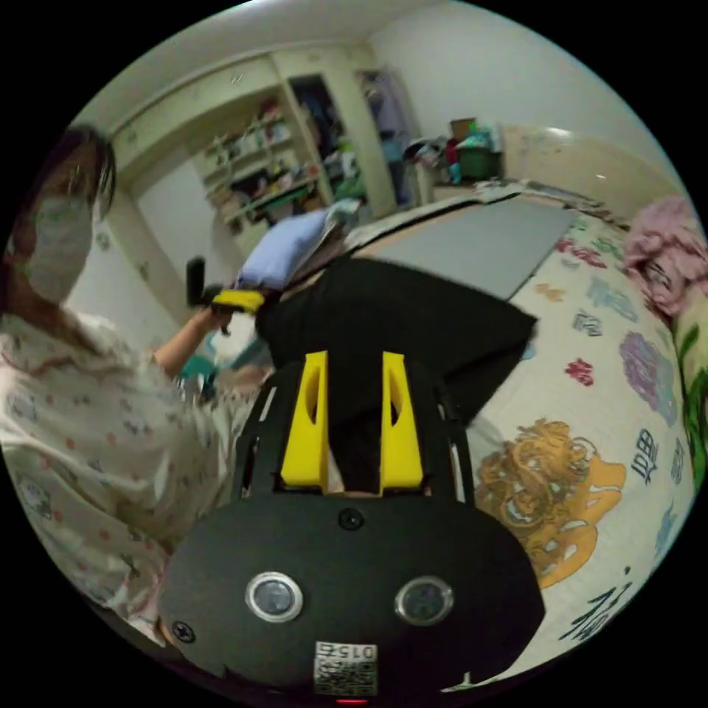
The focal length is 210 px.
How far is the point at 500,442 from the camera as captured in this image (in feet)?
0.683

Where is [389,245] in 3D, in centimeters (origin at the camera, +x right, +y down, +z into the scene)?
(13.1, -38.7, 65.2)

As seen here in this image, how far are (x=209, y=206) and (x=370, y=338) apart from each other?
131.01 inches

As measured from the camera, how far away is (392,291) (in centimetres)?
44.2

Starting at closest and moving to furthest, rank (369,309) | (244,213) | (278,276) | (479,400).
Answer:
(479,400) < (369,309) < (278,276) < (244,213)

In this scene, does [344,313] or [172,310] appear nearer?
[344,313]

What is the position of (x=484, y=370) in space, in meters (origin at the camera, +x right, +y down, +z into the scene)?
(0.193, 0.018, 0.267)

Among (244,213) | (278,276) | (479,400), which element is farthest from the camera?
(244,213)

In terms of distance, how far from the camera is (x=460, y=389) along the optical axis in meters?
0.268

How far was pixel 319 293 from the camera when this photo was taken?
53.3 cm

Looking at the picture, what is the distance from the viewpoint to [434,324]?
35.1cm

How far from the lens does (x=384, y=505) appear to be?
0.152 feet

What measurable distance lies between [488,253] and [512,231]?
9.76 inches

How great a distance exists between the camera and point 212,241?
2.328 metres

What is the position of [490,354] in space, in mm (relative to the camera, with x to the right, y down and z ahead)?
(210, -5, 273)

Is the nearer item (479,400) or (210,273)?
(479,400)

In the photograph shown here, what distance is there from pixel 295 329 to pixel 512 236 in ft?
2.411

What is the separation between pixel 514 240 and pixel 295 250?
28.30 inches

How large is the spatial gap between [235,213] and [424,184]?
2.241 meters

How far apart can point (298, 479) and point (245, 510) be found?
2.0 cm

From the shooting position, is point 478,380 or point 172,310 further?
point 172,310

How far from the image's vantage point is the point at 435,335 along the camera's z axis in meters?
0.337

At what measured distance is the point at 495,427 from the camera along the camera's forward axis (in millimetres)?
221
